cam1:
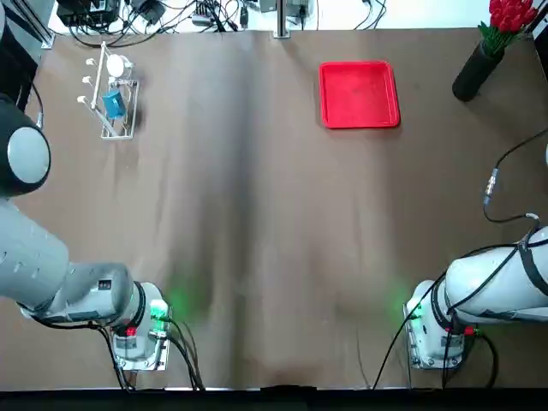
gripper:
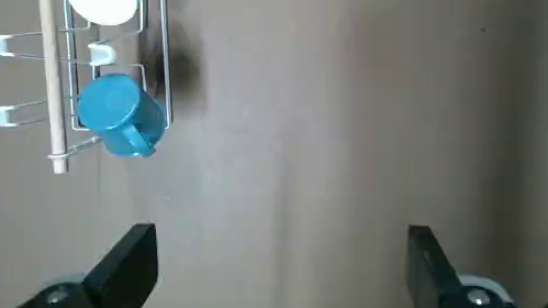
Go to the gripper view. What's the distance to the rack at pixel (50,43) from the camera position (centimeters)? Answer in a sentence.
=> That's 40.3 centimeters.
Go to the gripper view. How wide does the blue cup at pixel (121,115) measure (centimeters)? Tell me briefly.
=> Something like 6.2 centimeters.
